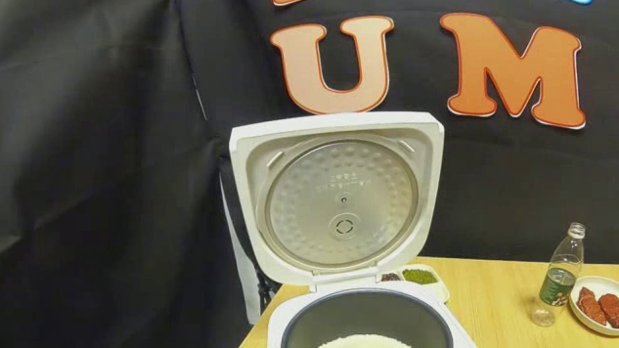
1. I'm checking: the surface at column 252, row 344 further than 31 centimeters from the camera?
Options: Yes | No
Yes
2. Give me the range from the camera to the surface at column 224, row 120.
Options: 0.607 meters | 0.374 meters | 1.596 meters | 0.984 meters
0.984 meters
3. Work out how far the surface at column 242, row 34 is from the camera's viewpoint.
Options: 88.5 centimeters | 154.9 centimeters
88.5 centimeters
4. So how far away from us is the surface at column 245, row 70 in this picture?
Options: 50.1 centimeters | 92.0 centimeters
92.0 centimeters
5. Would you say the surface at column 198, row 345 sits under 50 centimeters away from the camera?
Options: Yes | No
No
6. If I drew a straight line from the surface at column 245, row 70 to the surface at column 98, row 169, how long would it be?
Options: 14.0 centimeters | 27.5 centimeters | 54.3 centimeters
54.3 centimeters
